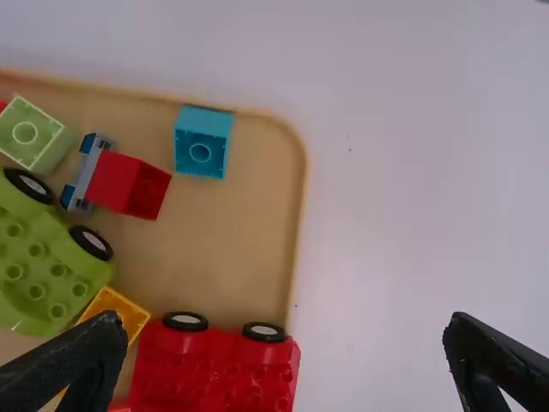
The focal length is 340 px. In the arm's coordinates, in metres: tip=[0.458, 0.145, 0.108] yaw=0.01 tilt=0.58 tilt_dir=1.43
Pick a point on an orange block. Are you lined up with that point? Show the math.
Orange block: pixel (125, 310)
Where the gripper would land: (264, 284)
Error right in the picture ≈ -0.083 m
Error up in the picture ≈ -0.012 m
Picture right, in the arm's axes = (cos(yaw), sin(yaw)) = (cos(0.01), sin(0.01)) = (1.000, 0.010)
Picture up, in the arm's axes = (-sin(yaw), cos(yaw)) = (-0.010, 1.000)
Move = error right × picture right + error up × picture up = -0.083 × (1.000, 0.010) + (-0.012) × (-0.010, 1.000) = (-0.083, -0.013) m
Target = tip + move = (0.458, 0.145) + (-0.083, -0.013) = (0.375, 0.132) m
Distance to move = √((-0.083)² + (-0.013)²) = 0.084 m
Lined up (within 0.02 m)? 0.084 ≥ 0.02, so no
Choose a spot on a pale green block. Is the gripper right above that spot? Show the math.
Pale green block: pixel (33, 132)
Where the gripper would land: (264, 284)
Error right in the picture ≈ -0.135 m
Error up in the picture ≈ 0.091 m
Picture right, in the arm's axes = (cos(yaw), sin(yaw)) = (cos(0.01), sin(0.01)) = (1.000, 0.010)
Picture up, in the arm's axes = (-sin(yaw), cos(yaw)) = (-0.010, 1.000)
Move = error right × picture right + error up × picture up = -0.135 × (1.000, 0.010) + 0.091 × (-0.010, 1.000) = (-0.136, 0.090) m
Target = tip + move = (0.458, 0.145) + (-0.136, 0.090) = (0.322, 0.235) m
Distance to move = √((-0.136)² + 0.090²) = 0.163 m
Lined up (within 0.02 m)? 0.163 ≥ 0.02, so no
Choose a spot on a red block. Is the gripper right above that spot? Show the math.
Red block: pixel (132, 185)
Where the gripper would land: (264, 284)
Error right in the picture ≈ -0.076 m
Error up in the picture ≈ 0.060 m
Picture right, in the arm's axes = (cos(yaw), sin(yaw)) = (cos(0.01), sin(0.01)) = (1.000, 0.010)
Picture up, in the arm's axes = (-sin(yaw), cos(yaw)) = (-0.010, 1.000)
Move = error right × picture right + error up × picture up = -0.076 × (1.000, 0.010) + 0.060 × (-0.010, 1.000) = (-0.077, 0.059) m
Target = tip + move = (0.458, 0.145) + (-0.077, 0.059) = (0.381, 0.204) m
Distance to move = √((-0.077)² + 0.059²) = 0.097 m
Lined up (within 0.02 m)? 0.097 ≥ 0.02, so no
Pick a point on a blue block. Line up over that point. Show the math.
Blue block: pixel (202, 142)
Where the gripper would land: (264, 284)
Error right in the picture ≈ -0.038 m
Error up in the picture ≈ 0.088 m
Picture right, in the arm's axes = (cos(yaw), sin(yaw)) = (cos(0.01), sin(0.01)) = (1.000, 0.010)
Picture up, in the arm's axes = (-sin(yaw), cos(yaw)) = (-0.010, 1.000)
Move = error right × picture right + error up × picture up = -0.038 × (1.000, 0.010) + 0.088 × (-0.010, 1.000) = (-0.039, 0.088) m
Target = tip + move = (0.458, 0.145) + (-0.039, 0.088) = (0.419, 0.233) m
Distance to move = √((-0.039)² + 0.088²) = 0.096 m
Lined up before the move (within 0.02 m)? 0.096 ≥ 0.02, so no
